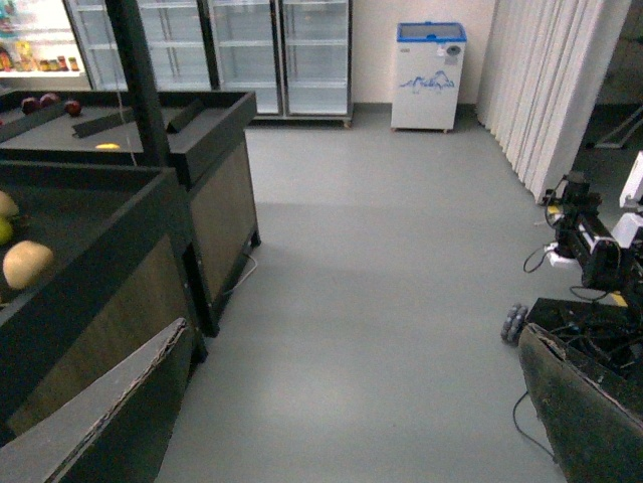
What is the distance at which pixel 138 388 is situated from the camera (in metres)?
0.075

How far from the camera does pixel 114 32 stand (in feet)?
3.006

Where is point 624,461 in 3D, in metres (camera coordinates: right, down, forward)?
(0.054, 0.038, 0.070)

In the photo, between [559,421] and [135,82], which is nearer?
[559,421]

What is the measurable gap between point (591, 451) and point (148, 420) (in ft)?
0.288

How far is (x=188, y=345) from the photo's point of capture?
0.098 m

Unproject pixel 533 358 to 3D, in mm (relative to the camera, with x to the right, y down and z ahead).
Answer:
(50, 27, 94)

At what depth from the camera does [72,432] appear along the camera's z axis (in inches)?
2.51

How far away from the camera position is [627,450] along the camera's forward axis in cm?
7.0

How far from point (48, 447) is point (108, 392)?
1.2 centimetres

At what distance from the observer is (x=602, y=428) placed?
7.4cm

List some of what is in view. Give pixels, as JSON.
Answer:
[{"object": "dark worktop", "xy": [216, 131]}, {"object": "smooth grey floor", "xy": [382, 302]}]

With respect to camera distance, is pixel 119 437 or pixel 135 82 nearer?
pixel 119 437

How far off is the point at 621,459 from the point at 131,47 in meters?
1.096

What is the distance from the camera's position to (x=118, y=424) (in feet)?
0.229

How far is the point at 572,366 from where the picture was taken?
3.21 inches
